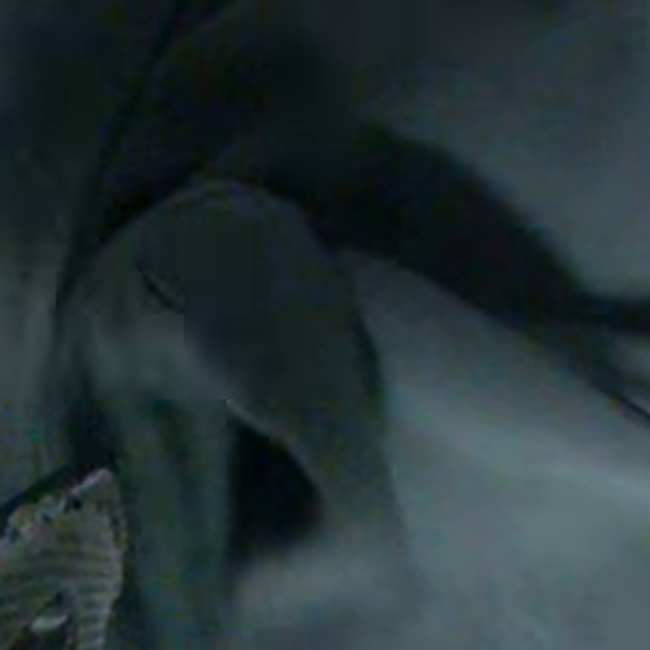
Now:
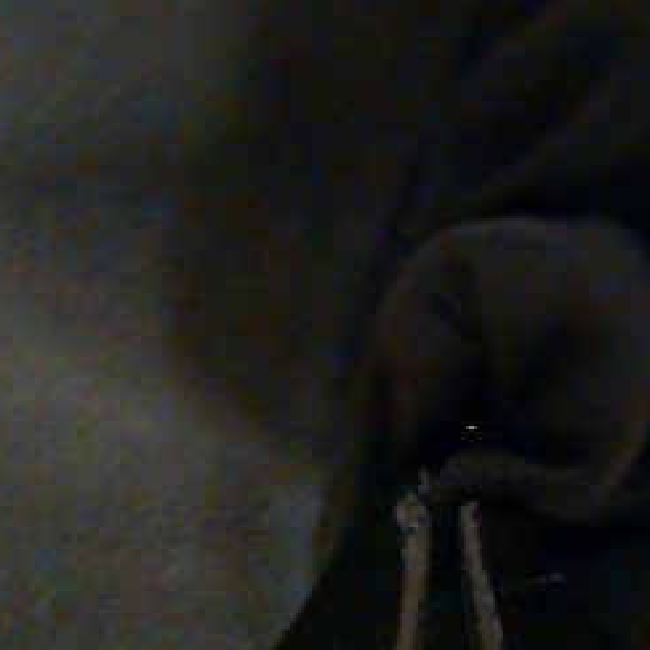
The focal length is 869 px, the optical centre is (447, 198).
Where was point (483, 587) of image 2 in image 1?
on the gripper
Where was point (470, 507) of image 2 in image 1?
on the gripper
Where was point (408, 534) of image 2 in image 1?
on the gripper
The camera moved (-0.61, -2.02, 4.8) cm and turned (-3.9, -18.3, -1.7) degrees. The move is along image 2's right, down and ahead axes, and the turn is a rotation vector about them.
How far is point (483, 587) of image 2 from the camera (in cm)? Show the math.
In image 1: it moves with the camera, so can't triangulate
Depth by eye ≈ 6.5 cm
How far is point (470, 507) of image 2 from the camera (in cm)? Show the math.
In image 1: it moves with the camera, so can't triangulate
Depth by eye ≈ 7.9 cm
